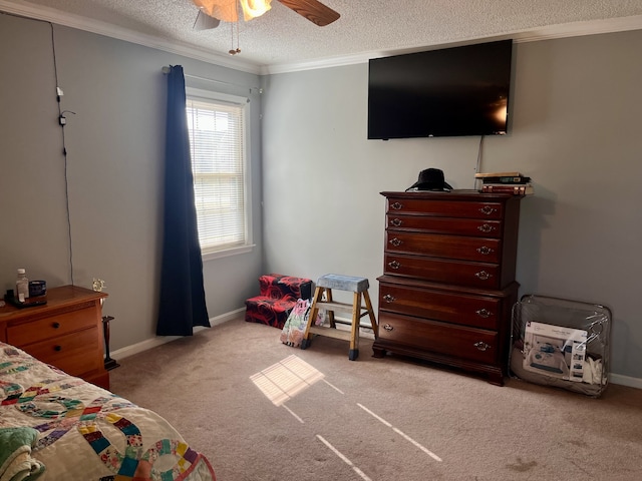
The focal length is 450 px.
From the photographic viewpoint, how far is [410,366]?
3.40 meters

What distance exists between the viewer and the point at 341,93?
4.09m

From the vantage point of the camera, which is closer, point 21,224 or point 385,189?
point 21,224

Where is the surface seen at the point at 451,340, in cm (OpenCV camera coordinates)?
(93, 71, 322)

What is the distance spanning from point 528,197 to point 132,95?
3.06 meters

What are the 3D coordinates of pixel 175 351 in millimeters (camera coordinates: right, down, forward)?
(-1180, 896, 3658)

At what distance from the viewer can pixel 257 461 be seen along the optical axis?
7.45 feet

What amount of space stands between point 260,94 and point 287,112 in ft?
1.27

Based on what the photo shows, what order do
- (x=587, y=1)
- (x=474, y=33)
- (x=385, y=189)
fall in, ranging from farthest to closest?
1. (x=385, y=189)
2. (x=474, y=33)
3. (x=587, y=1)

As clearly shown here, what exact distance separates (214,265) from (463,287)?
7.51ft

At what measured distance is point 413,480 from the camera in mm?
2145

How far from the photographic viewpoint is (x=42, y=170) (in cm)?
294

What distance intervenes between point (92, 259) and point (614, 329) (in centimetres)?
372

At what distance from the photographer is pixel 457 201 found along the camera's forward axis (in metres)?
3.13

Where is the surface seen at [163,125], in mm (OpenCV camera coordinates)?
(-1275, -927, 3652)

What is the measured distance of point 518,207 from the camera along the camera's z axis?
129 inches

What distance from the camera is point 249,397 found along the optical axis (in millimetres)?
2920

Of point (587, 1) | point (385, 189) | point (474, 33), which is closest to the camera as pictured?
point (587, 1)

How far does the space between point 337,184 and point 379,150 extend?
52 cm

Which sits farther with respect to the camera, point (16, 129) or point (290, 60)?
point (290, 60)

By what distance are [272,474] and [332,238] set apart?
245 centimetres

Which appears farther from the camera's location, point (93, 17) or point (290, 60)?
point (290, 60)

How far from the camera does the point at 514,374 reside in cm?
321
